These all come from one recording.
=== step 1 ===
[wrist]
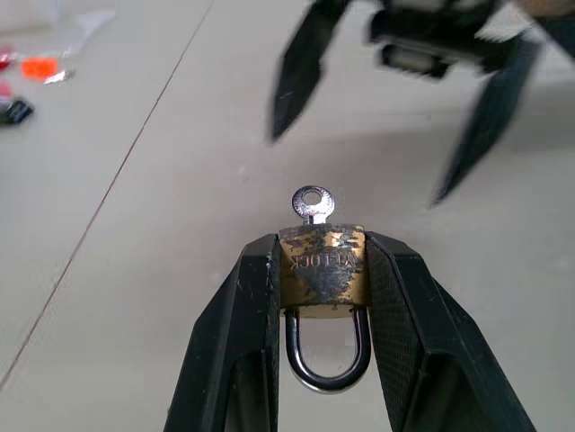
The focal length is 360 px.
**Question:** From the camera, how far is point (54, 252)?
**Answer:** 21.6cm

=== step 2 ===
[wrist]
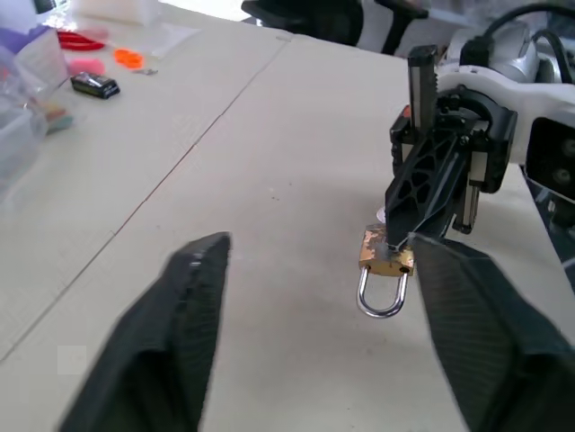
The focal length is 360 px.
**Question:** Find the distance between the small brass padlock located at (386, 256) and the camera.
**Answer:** 14.5cm

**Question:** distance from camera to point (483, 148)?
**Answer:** 17.4cm

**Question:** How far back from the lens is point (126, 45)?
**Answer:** 51.0cm

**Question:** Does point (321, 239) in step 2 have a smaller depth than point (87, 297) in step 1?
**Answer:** No

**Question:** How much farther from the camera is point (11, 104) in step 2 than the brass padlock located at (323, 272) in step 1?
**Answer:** 19.3cm

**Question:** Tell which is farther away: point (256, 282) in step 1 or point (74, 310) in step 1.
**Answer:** Point (74, 310) in step 1

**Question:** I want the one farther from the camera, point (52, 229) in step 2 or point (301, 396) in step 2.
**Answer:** Point (52, 229) in step 2

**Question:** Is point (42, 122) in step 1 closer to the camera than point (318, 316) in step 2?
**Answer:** No

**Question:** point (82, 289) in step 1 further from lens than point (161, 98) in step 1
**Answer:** No

